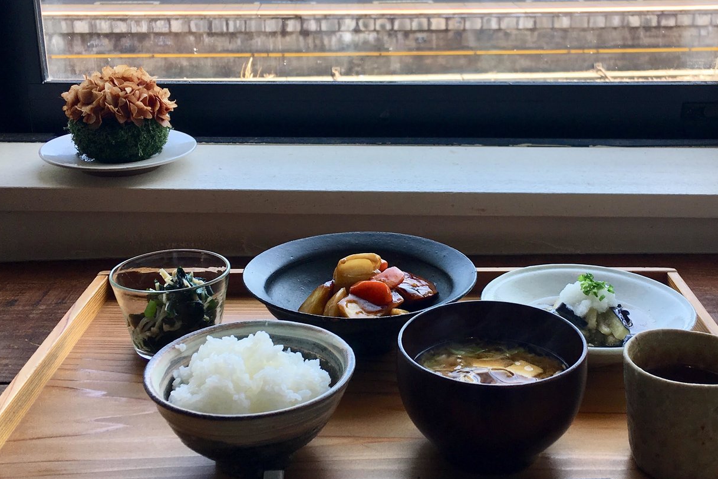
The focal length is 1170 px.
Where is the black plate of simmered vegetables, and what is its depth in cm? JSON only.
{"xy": [353, 255], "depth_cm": 87.0}
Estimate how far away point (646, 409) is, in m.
0.678
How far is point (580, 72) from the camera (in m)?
1.311
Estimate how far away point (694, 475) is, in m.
0.677
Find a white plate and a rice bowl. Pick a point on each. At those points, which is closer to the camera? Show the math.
White plate: pixel (626, 293), depth: about 90.7 cm
Rice bowl: pixel (246, 377), depth: about 67.3 cm
Comparison: 67.3 < 90.7
Answer: rice bowl
